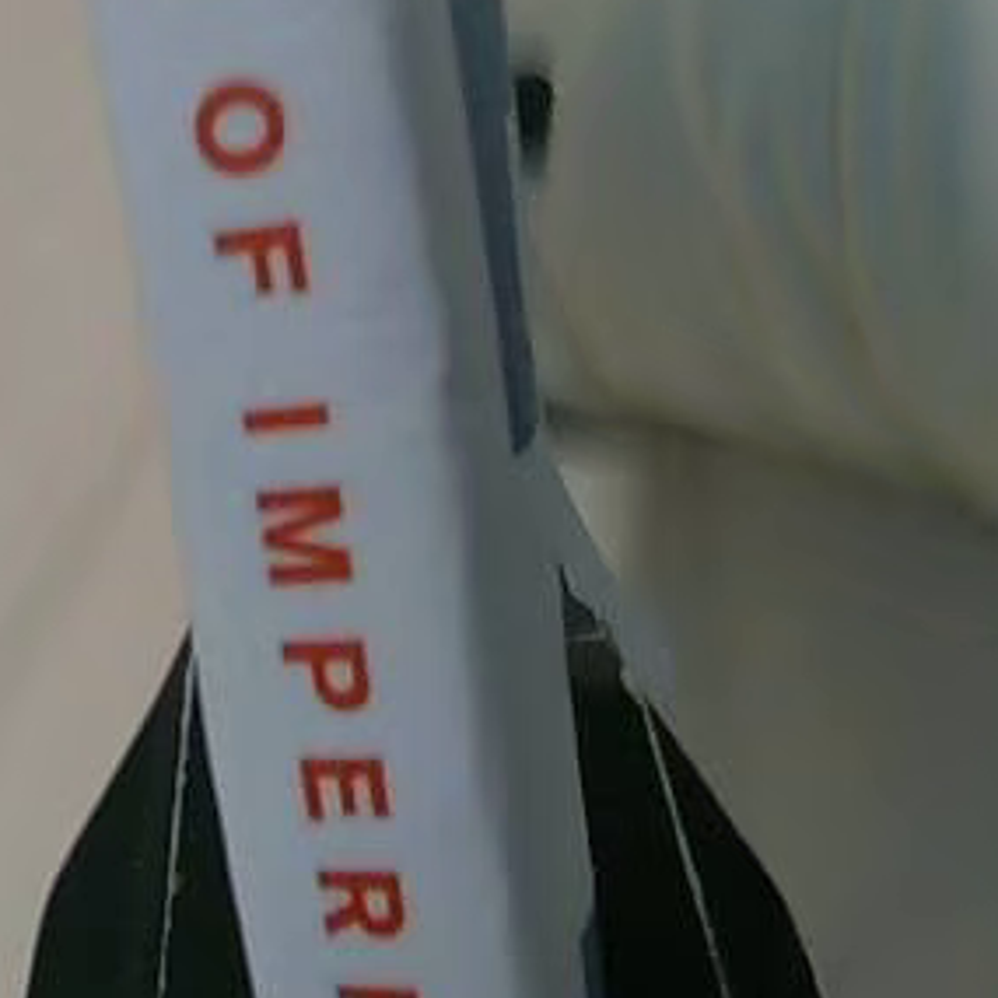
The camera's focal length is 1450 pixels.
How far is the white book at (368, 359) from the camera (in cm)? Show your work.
Real size ~ 1.5 cm
Endpoints: (167, 383), (511, 343)
Size in the image = sqrt((511 - 167)**2 + (383 - 343)**2) = 346 px
Distance = focal length * real size / size in the image = 1450 * 1.5 / 346 = 6.3 cm
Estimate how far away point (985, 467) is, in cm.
20.6
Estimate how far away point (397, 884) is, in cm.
6.0
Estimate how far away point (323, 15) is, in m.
0.06
